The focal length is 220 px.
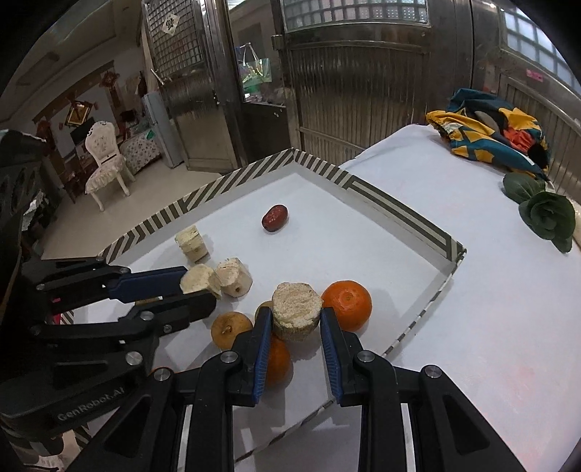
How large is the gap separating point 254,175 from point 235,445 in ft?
0.852

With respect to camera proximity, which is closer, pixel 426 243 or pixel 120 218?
pixel 426 243

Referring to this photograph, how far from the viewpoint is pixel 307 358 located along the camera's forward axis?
0.136 metres

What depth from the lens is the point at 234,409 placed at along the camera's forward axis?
0.116 metres

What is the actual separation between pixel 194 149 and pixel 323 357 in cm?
232.0

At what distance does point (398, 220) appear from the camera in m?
0.181

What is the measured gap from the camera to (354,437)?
0.327 feet

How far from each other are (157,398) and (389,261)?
181mm

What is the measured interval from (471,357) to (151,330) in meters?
0.204

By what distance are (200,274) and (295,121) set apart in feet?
3.541

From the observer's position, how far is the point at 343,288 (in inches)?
5.30

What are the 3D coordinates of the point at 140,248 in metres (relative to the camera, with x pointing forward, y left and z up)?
(0.207, 0.168, 0.011)

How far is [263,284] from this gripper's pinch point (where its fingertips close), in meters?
0.056

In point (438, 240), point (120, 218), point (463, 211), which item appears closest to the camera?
point (438, 240)

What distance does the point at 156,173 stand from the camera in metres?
2.316

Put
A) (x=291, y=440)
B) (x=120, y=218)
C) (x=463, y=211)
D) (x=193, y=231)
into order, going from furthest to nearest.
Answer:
(x=120, y=218)
(x=463, y=211)
(x=193, y=231)
(x=291, y=440)

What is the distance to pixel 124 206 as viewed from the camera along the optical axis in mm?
1931

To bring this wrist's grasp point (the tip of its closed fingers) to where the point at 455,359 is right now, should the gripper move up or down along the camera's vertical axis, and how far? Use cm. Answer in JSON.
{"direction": "down", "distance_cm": 3.7}

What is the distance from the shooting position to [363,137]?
0.732 m

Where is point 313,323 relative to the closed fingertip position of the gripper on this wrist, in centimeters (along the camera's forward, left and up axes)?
(-1.4, -1.0, 0.2)

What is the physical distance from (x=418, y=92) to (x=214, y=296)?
2.359 feet

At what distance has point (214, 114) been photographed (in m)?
1.463

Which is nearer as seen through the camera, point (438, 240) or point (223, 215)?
point (438, 240)

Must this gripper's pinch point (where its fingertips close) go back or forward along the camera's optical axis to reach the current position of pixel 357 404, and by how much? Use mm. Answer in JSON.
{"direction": "back", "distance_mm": 64}

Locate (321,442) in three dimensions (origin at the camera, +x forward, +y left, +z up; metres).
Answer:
(0.101, -0.018, -0.111)

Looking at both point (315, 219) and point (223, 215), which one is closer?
point (315, 219)

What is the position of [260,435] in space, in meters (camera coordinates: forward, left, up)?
(0.105, 0.019, -0.108)
